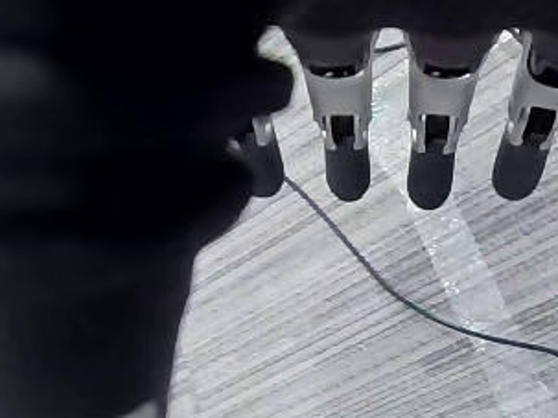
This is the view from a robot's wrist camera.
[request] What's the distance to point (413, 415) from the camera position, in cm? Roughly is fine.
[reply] Maybe 60 cm.
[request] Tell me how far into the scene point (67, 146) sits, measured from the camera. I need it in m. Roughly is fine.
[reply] Its depth is about 0.05 m.
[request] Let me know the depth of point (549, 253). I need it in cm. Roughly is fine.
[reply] Roughly 57 cm from the viewpoint.
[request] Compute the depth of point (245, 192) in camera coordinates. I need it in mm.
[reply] Maybe 67 mm.
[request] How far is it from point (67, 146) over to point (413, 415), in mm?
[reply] They're about 625 mm apart.
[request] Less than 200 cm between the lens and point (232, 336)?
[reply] Yes
